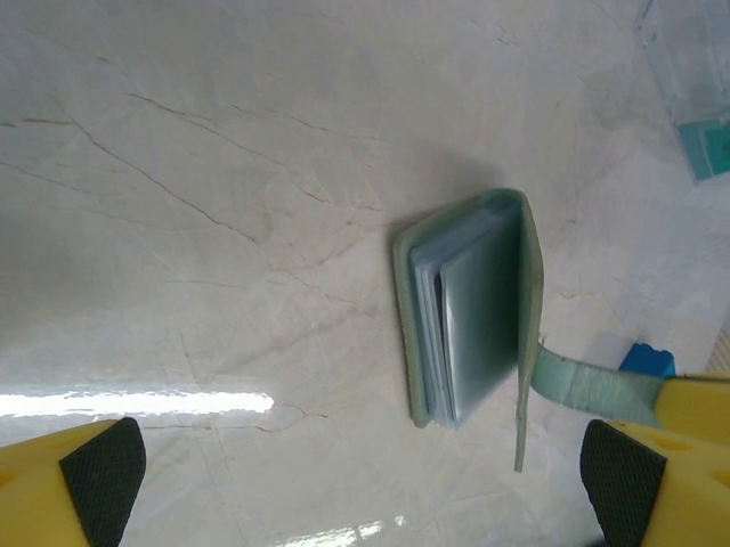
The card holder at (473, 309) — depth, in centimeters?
19.5 centimeters

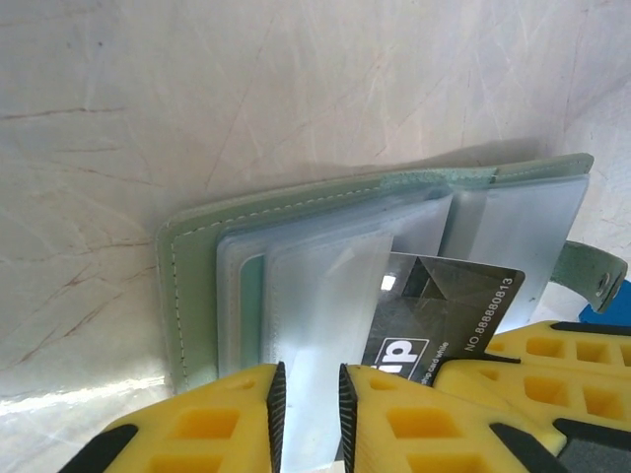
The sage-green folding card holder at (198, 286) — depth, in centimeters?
8.6 centimeters

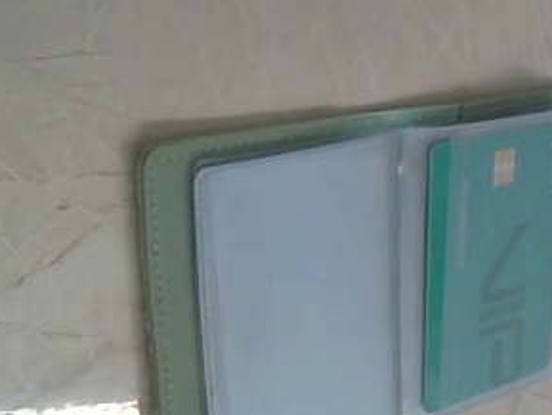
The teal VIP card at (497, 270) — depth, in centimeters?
23.0 centimeters

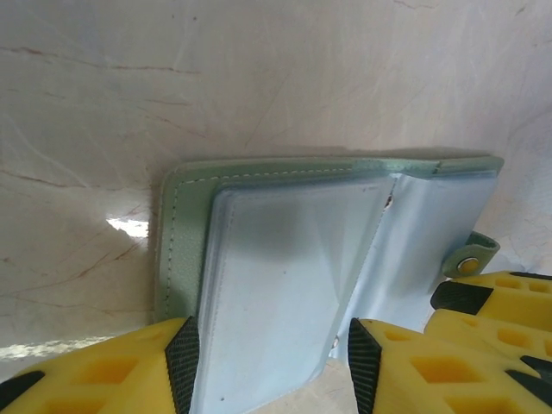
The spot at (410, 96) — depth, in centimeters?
10.8 centimeters

